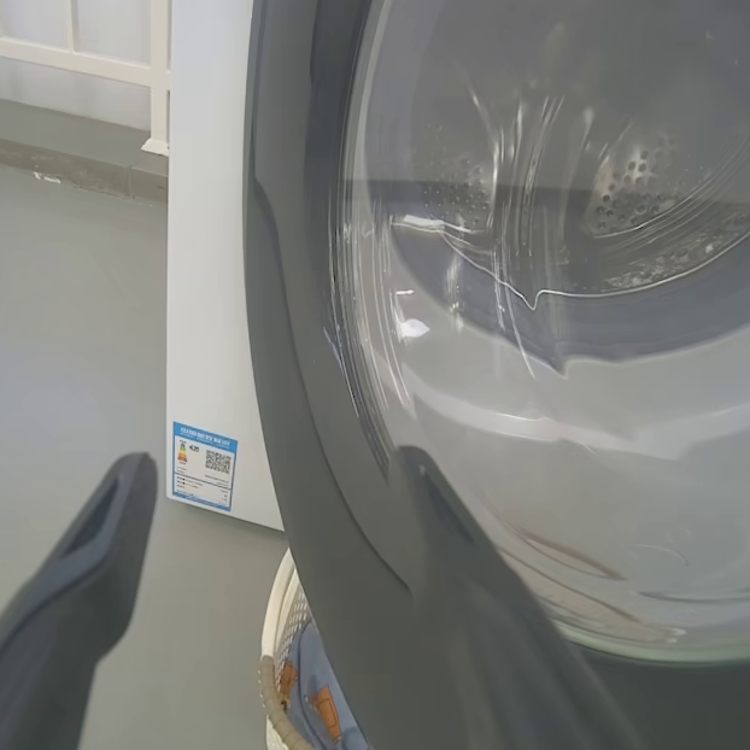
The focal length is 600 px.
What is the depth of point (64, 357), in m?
0.79
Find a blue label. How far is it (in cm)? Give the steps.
Location: (201, 464)
Endpoints: (172, 465), (235, 470)
Size in pixels = √((235 - 172)² + (470 - 465)²) = 63 px
True size ≈ 6.4 cm
Depth = focal length · true size / size in pixels = 600 · 6.4 / 63 = 61.0 cm
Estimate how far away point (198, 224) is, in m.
0.44
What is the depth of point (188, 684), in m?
0.50
